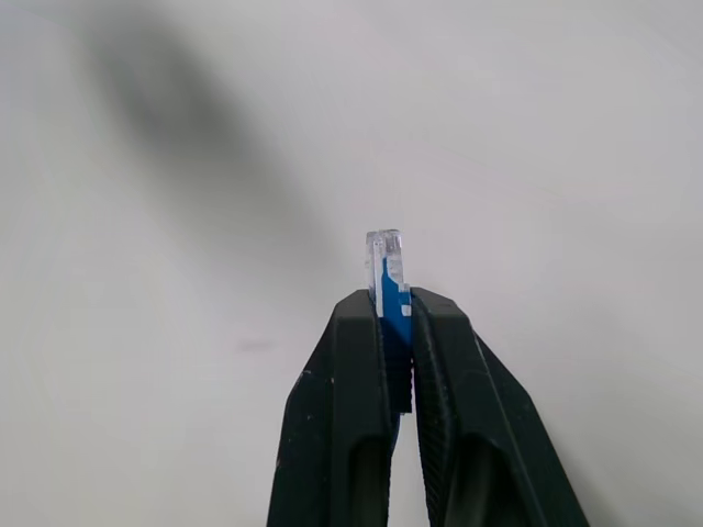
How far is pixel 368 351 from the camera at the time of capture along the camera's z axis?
7.0 centimetres

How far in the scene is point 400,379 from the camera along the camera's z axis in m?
0.086

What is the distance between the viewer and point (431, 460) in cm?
6.9

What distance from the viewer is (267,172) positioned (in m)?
0.201

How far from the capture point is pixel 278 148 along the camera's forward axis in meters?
0.206

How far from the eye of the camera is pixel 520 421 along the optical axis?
0.207 feet

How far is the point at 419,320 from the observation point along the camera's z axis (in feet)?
0.262

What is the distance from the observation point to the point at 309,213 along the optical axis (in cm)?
18.7

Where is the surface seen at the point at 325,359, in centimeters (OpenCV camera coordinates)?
(-0.4, 1.7, 7.3)

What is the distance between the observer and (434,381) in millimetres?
70

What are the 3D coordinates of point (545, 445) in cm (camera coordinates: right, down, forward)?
(2.8, 2.6, 6.1)

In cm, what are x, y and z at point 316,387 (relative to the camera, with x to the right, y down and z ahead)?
(-0.5, 2.0, 6.8)

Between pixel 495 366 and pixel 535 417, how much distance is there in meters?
0.010
